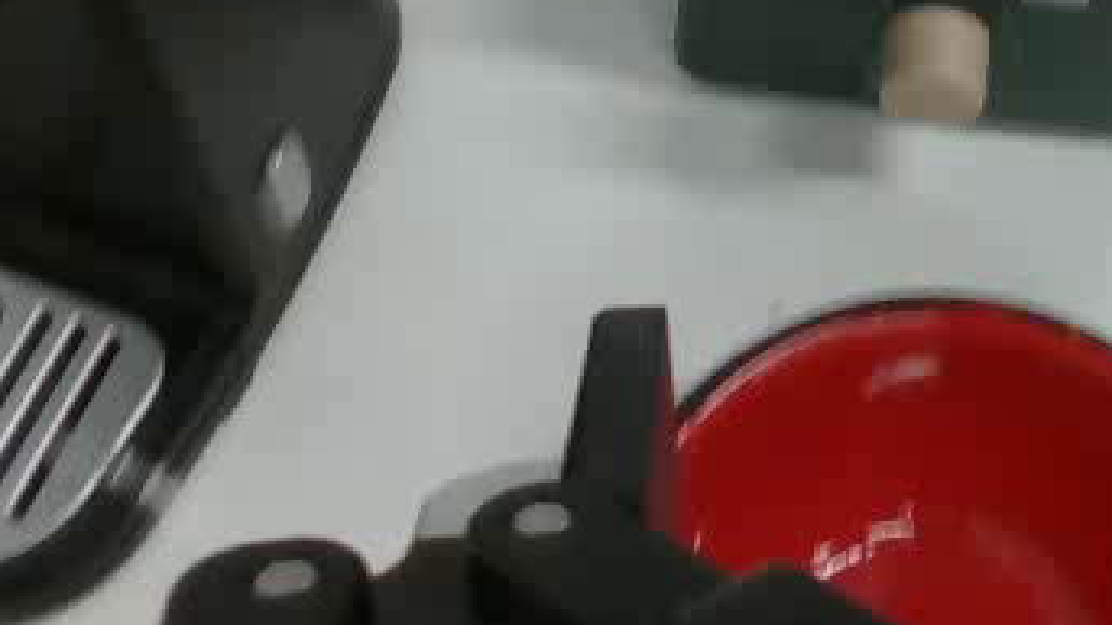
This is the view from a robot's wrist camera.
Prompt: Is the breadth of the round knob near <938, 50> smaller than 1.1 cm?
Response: no

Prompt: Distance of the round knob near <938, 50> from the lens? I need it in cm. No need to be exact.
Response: about 48 cm

